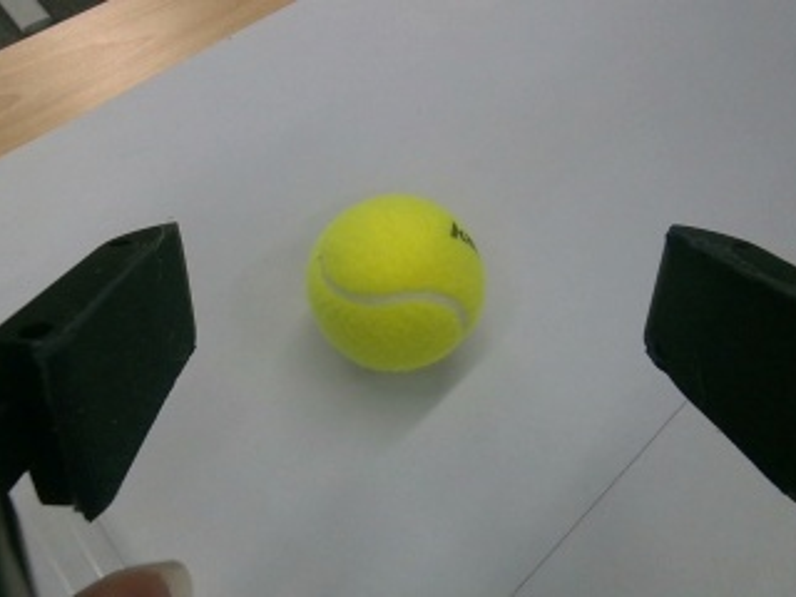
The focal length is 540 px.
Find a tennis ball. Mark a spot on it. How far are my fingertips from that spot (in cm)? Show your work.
Where the fingertips would meet: pixel (409, 275), depth: about 10.8 cm
Tennis ball: pixel (394, 274), depth: about 17.4 cm
Forward = object depth - fingertip depth = 17.4 - 10.8 = 6.6 cm
Right of the fingertips: about -0.2 cm
Down from the fingertips: about -0.3 cm
Straight-line distance = sqrt(forward^2 + right^2 + down^2) = sqrt(6.6^2 + (-0.2)^2 + (-0.3)^2) = 6.6 cm
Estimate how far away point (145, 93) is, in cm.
28.6
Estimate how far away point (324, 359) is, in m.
0.23
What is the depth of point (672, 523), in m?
0.20
